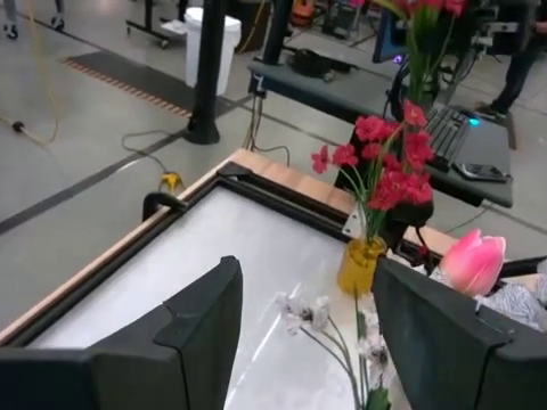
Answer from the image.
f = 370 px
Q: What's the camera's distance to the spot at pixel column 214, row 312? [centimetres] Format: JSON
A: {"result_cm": 7.6}
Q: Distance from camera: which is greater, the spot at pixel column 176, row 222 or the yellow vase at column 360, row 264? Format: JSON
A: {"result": "spot at pixel column 176, row 222"}
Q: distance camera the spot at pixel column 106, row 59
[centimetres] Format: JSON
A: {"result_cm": 351.4}
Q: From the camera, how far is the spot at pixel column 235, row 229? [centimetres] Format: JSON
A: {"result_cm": 70.4}
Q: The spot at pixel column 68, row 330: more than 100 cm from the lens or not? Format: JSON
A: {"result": false}
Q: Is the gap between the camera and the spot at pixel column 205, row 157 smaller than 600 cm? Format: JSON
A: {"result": true}
